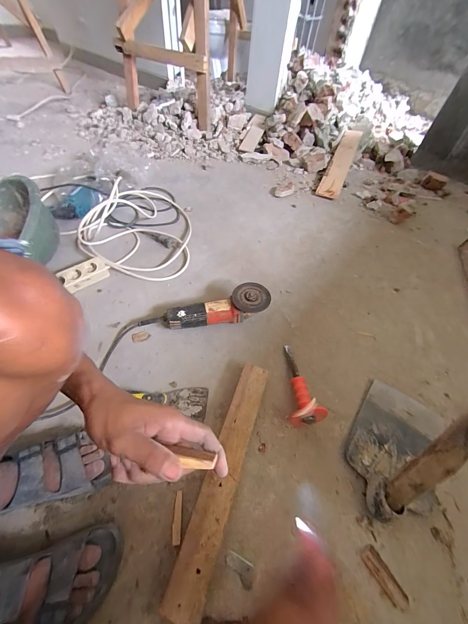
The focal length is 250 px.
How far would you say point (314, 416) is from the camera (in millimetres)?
505

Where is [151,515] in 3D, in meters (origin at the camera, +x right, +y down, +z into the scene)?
(-0.144, 0.356, 0.432)

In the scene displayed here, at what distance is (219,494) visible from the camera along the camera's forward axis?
1.413 feet

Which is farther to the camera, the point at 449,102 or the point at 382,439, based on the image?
the point at 449,102

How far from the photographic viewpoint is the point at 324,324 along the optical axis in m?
0.705

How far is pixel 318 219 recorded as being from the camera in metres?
1.001

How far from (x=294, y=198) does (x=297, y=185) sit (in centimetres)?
14.2

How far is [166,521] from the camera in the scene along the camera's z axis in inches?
16.81

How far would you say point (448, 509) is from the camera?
1.537ft

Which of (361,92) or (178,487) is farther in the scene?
(361,92)

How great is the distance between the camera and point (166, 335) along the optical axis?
2.120ft

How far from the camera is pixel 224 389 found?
0.578m

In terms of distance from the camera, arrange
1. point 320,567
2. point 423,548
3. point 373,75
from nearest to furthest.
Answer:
point 320,567 < point 423,548 < point 373,75

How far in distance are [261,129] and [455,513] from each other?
167.8cm

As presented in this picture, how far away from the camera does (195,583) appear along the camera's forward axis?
1.198 feet

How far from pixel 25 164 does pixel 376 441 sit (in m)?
1.727

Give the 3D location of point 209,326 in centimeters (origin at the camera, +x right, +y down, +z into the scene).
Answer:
(-6.7, 3.8, 66.6)

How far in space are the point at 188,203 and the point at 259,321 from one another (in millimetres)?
631

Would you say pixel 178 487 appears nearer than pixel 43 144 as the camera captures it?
Yes

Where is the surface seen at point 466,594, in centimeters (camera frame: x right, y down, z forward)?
(37.8, 45.9, 40.2)

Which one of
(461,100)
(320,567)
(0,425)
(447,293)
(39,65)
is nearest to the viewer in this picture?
(0,425)

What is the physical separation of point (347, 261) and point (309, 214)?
0.929 ft

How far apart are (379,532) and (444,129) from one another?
66.20 inches
